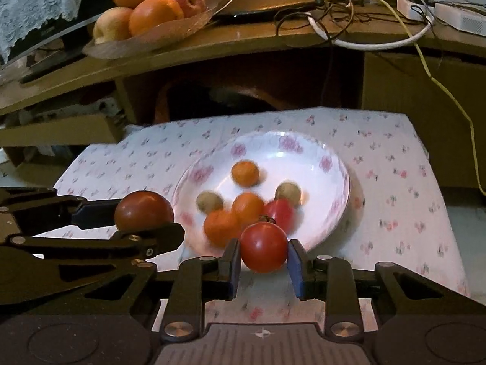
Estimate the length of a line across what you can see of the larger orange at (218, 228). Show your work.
Actual size ≈ 3.3 cm
Edge pixels: (206, 236), (237, 216)
Apparent size = √((237 - 206)² + (236 - 216)²) = 37 px
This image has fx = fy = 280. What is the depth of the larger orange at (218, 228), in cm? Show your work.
Depth = focal length · actual size / apparent size = 280 · 3.3 / 37 = 25.0 cm
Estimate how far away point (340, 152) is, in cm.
33.8
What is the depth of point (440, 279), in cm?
19.8
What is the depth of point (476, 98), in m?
0.325
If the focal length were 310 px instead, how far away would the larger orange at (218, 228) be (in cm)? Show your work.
Depth = focal length · actual size / apparent size = 310 · 3.3 / 37 = 27.6 cm
